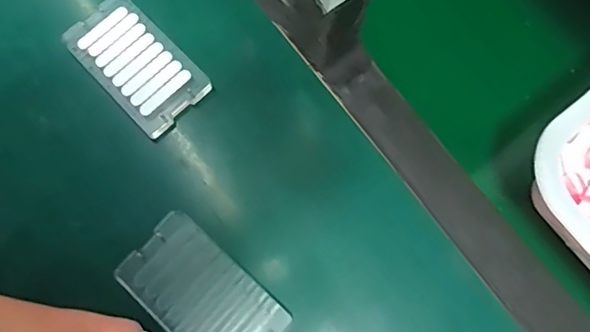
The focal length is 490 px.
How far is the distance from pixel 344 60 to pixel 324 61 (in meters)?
0.025

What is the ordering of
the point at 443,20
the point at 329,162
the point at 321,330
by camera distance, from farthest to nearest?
1. the point at 443,20
2. the point at 329,162
3. the point at 321,330

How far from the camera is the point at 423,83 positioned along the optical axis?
2.510ft

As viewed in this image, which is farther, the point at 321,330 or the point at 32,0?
the point at 32,0

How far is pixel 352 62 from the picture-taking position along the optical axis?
1.345ft

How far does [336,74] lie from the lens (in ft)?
1.339

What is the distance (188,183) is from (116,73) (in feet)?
0.365

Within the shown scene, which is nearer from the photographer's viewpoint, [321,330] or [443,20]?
[321,330]

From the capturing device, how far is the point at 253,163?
1.324 ft

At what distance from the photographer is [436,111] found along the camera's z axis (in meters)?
0.781

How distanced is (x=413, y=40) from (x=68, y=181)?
0.541 m

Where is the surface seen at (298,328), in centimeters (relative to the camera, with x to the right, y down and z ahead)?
(0.1, 11.8, 36.5)

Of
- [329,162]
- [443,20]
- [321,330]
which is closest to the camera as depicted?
[321,330]

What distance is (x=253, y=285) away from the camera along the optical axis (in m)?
0.361

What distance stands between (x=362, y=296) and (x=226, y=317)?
103mm

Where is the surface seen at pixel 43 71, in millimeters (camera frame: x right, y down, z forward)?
(-214, -80, 404)

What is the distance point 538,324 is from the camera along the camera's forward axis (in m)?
0.368

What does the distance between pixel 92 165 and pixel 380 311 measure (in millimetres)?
253

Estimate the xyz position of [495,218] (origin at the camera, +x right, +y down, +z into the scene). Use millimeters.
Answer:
(150, 39, 382)

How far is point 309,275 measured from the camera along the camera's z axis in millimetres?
379

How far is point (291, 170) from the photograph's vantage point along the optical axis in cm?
40.4

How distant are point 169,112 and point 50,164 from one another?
106mm
